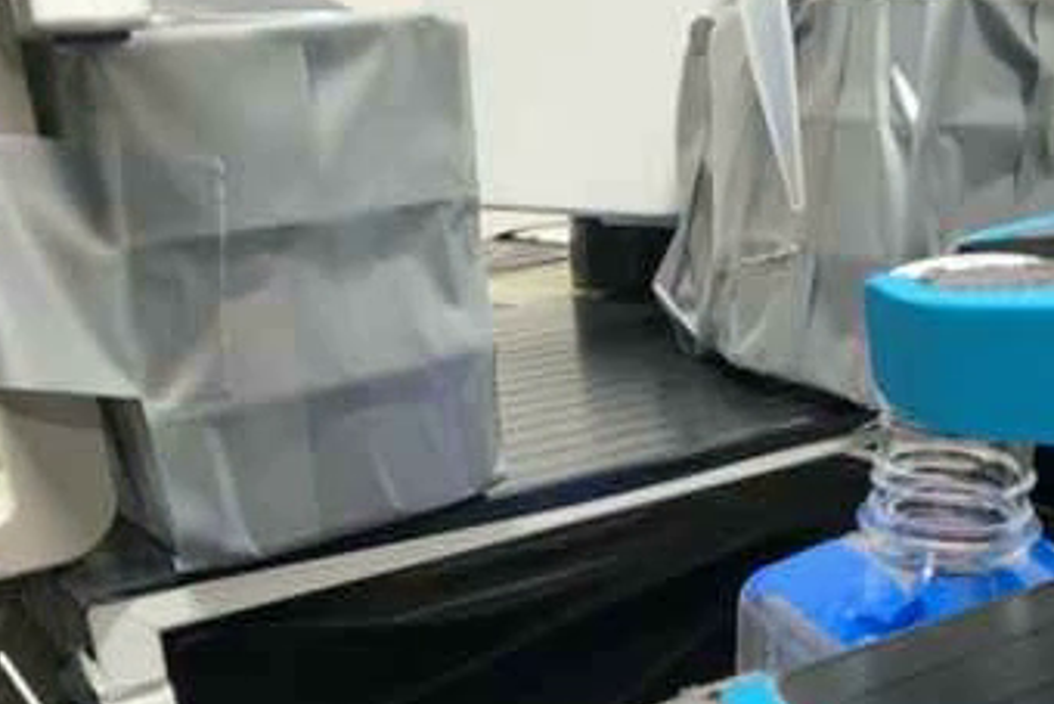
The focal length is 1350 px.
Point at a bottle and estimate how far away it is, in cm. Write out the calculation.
Position in the image: (947, 544)
Edges: (760, 571), (1032, 475)
Span in the image = sqrt((1032 - 760)^2 + (571 - 475)^2) = 288 px
Real span ≈ 6.9 cm
Distance = focal length * real span / span in the image = 1350 * 6.9 / 288 = 32.3 cm
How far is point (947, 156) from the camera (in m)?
0.368
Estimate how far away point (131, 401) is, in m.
0.289
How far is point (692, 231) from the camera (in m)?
0.481
